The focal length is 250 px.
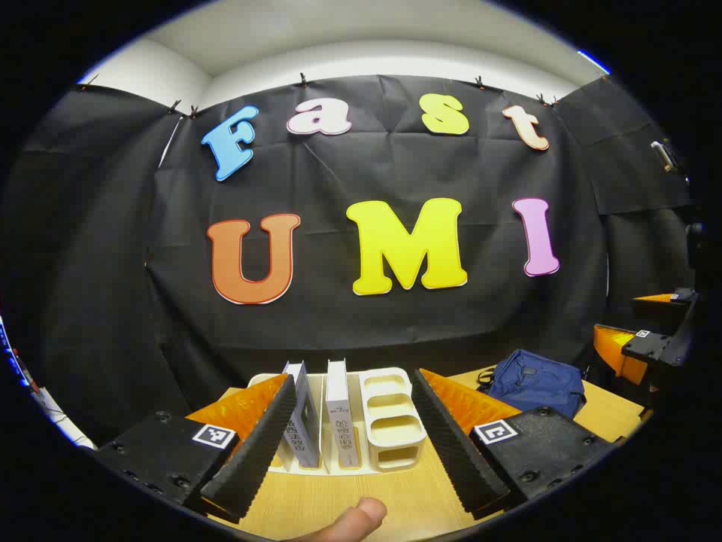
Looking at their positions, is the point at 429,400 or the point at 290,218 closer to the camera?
the point at 429,400

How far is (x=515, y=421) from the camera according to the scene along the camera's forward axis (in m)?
0.059

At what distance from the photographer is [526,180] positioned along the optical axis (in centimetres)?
62.5

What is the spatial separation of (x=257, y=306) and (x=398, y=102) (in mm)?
891

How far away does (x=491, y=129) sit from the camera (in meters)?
0.629

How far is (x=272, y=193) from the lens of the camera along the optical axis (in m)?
0.615

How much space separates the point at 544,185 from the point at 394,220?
59.2cm

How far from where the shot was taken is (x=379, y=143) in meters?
0.634

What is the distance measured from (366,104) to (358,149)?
257 mm

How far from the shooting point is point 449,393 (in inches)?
4.12

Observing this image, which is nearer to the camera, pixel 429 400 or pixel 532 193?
pixel 429 400

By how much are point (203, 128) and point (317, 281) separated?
2.619 feet

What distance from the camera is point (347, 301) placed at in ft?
2.058

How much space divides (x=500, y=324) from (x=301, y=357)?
0.606 m

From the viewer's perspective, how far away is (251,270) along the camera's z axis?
60.5cm

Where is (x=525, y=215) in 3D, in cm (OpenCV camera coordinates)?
(54.7, -21.3, 64.8)

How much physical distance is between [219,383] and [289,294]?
464 millimetres

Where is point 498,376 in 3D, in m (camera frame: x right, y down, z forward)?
(0.360, 0.310, 0.498)

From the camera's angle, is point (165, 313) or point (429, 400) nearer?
point (429, 400)

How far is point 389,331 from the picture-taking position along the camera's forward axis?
0.633m

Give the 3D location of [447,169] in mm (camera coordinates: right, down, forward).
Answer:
(266, -353, 645)
